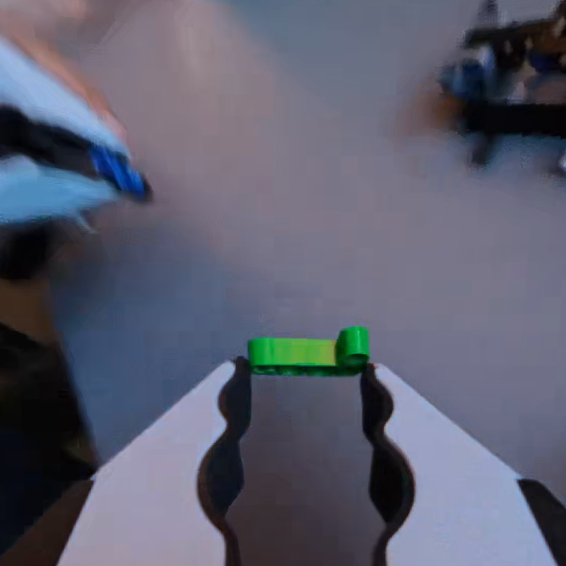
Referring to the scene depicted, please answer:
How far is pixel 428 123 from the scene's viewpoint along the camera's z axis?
25.3 cm

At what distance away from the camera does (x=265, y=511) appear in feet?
0.60

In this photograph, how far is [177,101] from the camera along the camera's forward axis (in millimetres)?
374

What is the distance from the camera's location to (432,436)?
0.326 ft

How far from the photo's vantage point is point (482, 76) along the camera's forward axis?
224mm

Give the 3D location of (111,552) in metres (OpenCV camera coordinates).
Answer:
(-0.025, 0.040, 0.074)

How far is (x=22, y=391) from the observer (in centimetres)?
36.4

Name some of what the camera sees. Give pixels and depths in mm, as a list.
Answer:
- green beam (306, 353): 147 mm

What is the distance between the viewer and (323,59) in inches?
12.57

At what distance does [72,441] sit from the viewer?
1.096 feet
